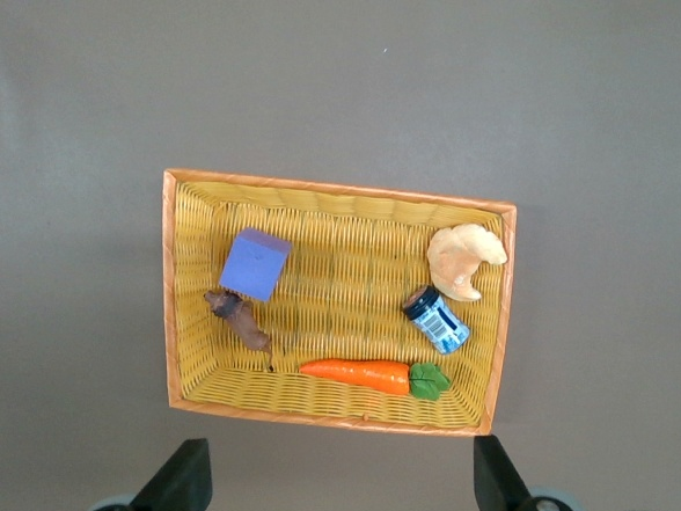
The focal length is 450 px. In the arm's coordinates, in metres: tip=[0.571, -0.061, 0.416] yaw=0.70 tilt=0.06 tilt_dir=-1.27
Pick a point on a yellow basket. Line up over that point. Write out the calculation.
Yellow basket: at (356, 261)
Going straight down, the gripper lands at: (368, 271)
Gap right in the picture ≈ -0.016 m
Gap up in the picture ≈ 0.014 m
Picture right, in the arm's axes = (cos(yaw), sin(yaw)) = (cos(0.70), sin(0.70)) = (0.765, 0.644)
Picture up, in the arm's axes = (-sin(yaw), cos(yaw)) = (-0.644, 0.765)
Move = gap right × picture right + gap up × picture up = -0.016 × (0.765, 0.644) + 0.014 × (-0.644, 0.765) = (-0.021, 0.000) m
New position = tip + move = (0.571, -0.061) + (-0.021, 0.000) = (0.550, -0.061) m
Distance to move = √((-0.021)² + 0.000²) = 0.021 m
Lined up already (within 0.02 m)? 0.021 ≥ 0.02, so no
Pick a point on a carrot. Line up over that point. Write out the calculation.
Carrot: at (392, 377)
Going straight down, the gripper lands at: (368, 271)
Gap right in the picture ≈ 0.027 m
Gap up in the picture ≈ -0.129 m
Picture right, in the arm's axes = (cos(yaw), sin(yaw)) = (cos(0.70), sin(0.70)) = (0.765, 0.644)
Picture up, in the arm's axes = (-sin(yaw), cos(yaw)) = (-0.644, 0.765)
Move = gap right × picture right + gap up × picture up = 0.027 × (0.765, 0.644) + (-0.129) × (-0.644, 0.765) = (0.104, -0.081) m
New position = tip + move = (0.571, -0.061) + (0.104, -0.081) = (0.675, -0.142) m
Distance to move = √(0.104² + (-0.081)²) = 0.132 m
Lined up already (within 0.02 m)? 0.132 ≥ 0.02, so no
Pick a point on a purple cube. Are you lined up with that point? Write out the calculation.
Purple cube: at (258, 255)
Going straight down, the gripper lands at: (368, 271)
Gap right in the picture ≈ -0.121 m
Gap up in the picture ≈ 0.030 m
Picture right, in the arm's axes = (cos(yaw), sin(yaw)) = (cos(0.70), sin(0.70)) = (0.765, 0.644)
Picture up, in the arm's axes = (-sin(yaw), cos(yaw)) = (-0.644, 0.765)
Move = gap right × picture right + gap up × picture up = -0.121 × (0.765, 0.644) + 0.030 × (-0.644, 0.765) = (-0.112, -0.055) m
New position = tip + move = (0.571, -0.061) + (-0.112, -0.055) = (0.459, -0.116) m
Distance to move = √((-0.112)² + (-0.055)²) = 0.125 m
Lined up (within 0.02 m)? 0.125 ≥ 0.02, so no
